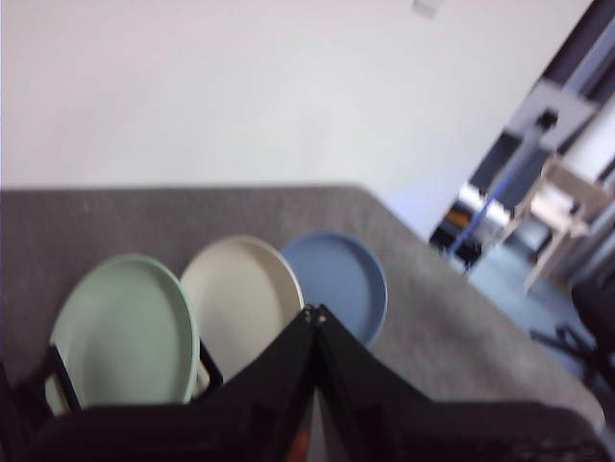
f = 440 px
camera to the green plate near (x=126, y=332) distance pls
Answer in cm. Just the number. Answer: 45.7
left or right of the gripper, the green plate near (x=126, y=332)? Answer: left
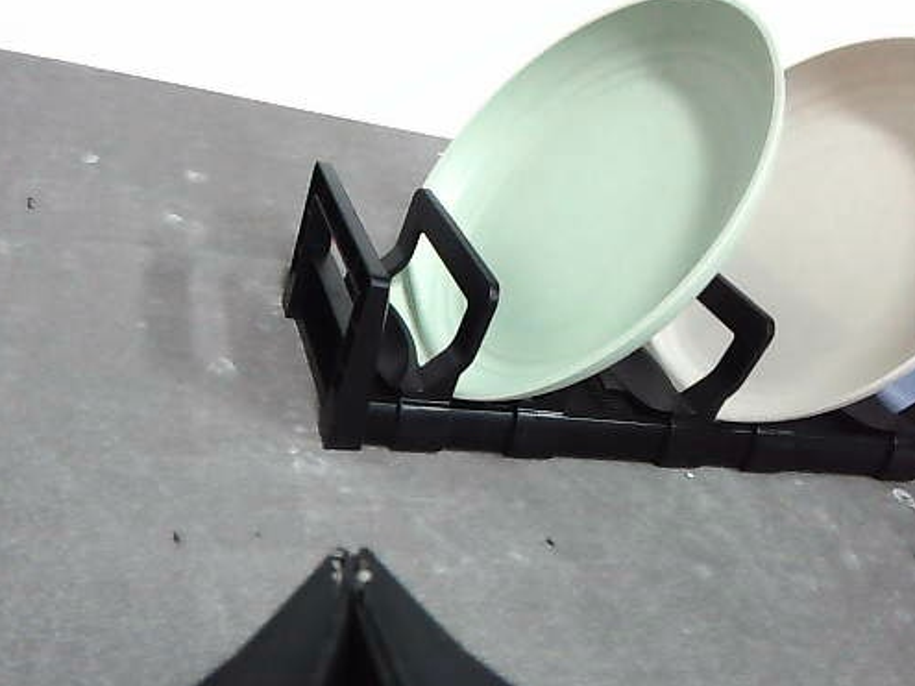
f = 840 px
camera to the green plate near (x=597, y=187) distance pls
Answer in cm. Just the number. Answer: 38.6
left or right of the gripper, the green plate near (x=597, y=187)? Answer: right
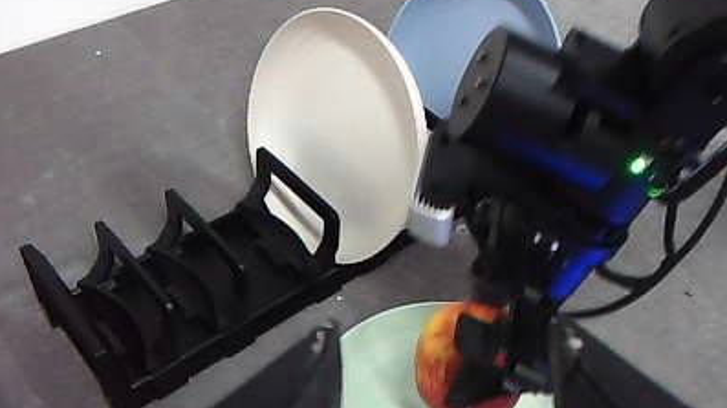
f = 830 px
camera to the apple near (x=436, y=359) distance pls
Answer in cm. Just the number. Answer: 52.5
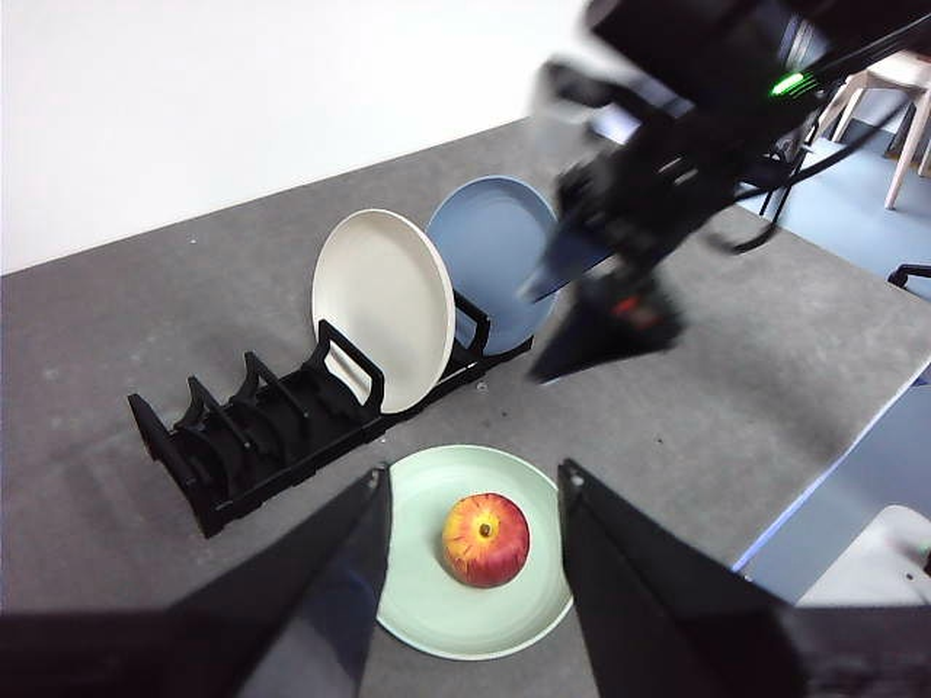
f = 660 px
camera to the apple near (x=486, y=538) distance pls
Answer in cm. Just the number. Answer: 51.4
